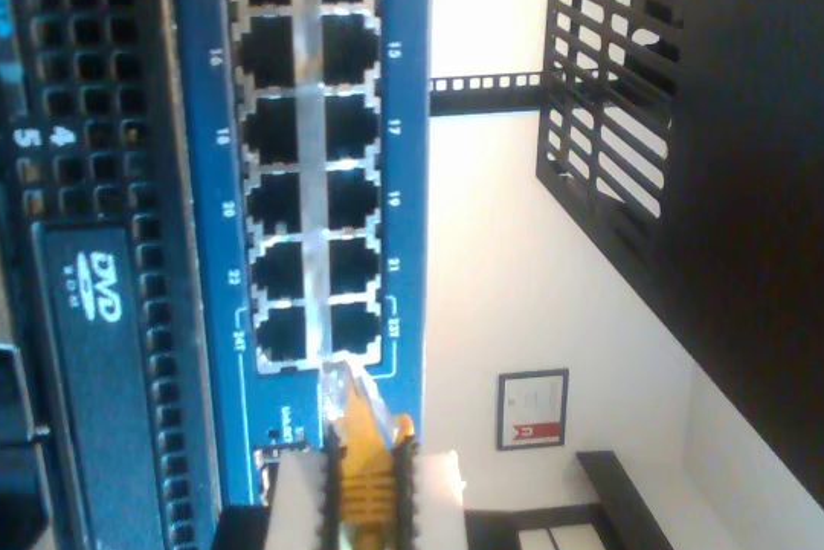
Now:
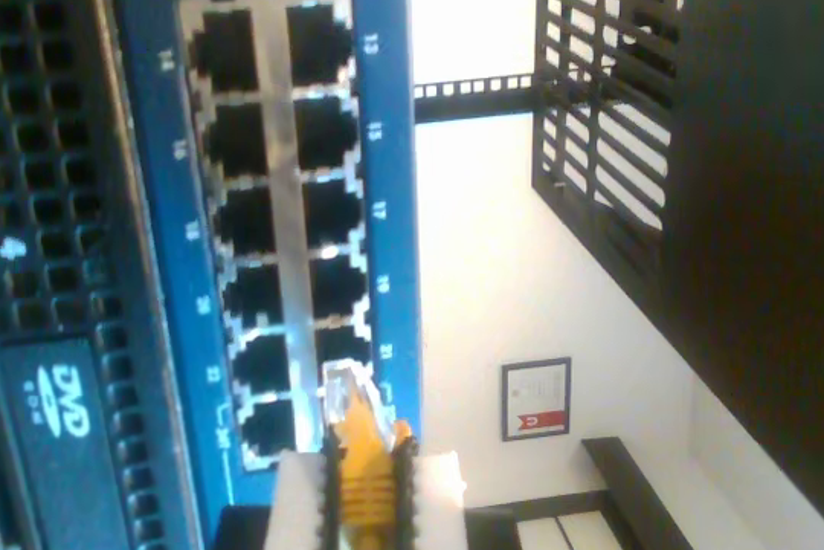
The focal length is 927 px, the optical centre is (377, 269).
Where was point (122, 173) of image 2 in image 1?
[164, 71]
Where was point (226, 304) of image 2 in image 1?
[249, 210]
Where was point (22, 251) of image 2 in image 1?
[70, 139]
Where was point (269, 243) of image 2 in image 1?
[292, 154]
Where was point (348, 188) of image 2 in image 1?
[367, 104]
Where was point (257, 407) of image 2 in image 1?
[272, 312]
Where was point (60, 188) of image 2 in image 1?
[108, 82]
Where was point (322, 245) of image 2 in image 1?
[340, 158]
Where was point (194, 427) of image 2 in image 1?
[213, 326]
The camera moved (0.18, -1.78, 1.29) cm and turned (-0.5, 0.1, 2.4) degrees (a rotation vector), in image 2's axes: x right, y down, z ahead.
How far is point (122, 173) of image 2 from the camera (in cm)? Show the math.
Same point in image 1: (164, 71)
Lens distortion: small
With the camera's turn undone = (164, 71) rotated by (0.5, -0.1, -2.4) degrees = (154, 72)
Shift in y = 72 - 173 = -101 px
Pixels from centre = 72 - 269 = -197 px
Depth = (focal length * move down - pixels from centre * move ahead) / shift = (927 * (-1.78) - (-197) * 1.29) / (-101) = (-1650.06 - (-254.13)) / (-101) = -1395.93 / (-101) = 13.8 cm
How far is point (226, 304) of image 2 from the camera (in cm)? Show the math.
Same point in image 1: (249, 210)
Lens distortion: small
With the camera's turn undone = (249, 210) rotated by (0.5, -0.1, -2.4) degrees = (245, 207)
Shift in y = 207 - 304 = -97 px
Pixels from centre = 207 - 269 = -62 px
Depth = (focal length * move down - pixels from centre * move ahead) / shift = (927 * (-1.78) - (-62) * 1.29) / (-97) = (-1650.06 - (-79.98)) / (-97) = -1570.08 / (-97) = 16.2 cm
